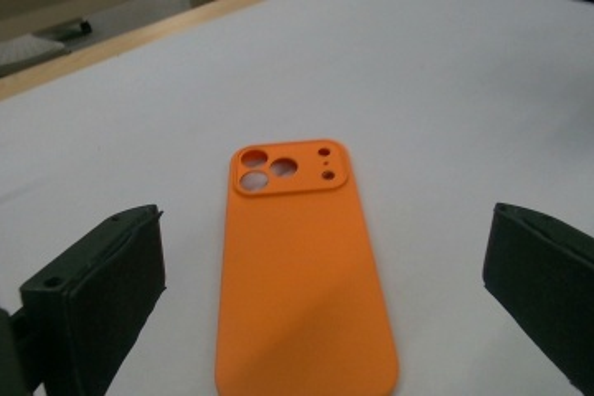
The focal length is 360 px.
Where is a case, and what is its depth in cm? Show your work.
Location: (306, 279)
Opposite edges: (223, 267), (375, 267)
Size in the image = 375 − 223 = 152 px
True size ≈ 7.6 cm
Distance = focal length × true size / size in the image = 360 × 7.6 / 152 = 18.0 cm
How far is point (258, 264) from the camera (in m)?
0.18
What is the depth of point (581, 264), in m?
0.07
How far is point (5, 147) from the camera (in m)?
0.27
